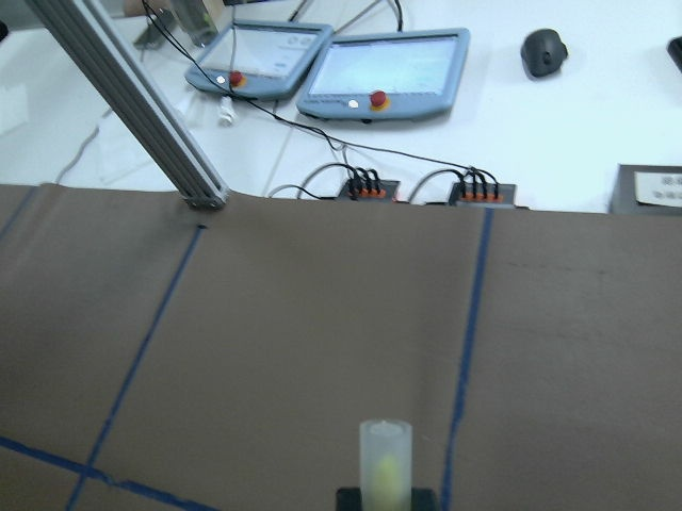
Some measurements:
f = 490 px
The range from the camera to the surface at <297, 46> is 1.040m.
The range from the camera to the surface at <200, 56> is 1.127m.
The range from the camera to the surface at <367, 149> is 0.858m.
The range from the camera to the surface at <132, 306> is 0.676m.
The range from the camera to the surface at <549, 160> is 0.742m.
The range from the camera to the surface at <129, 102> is 0.579m.
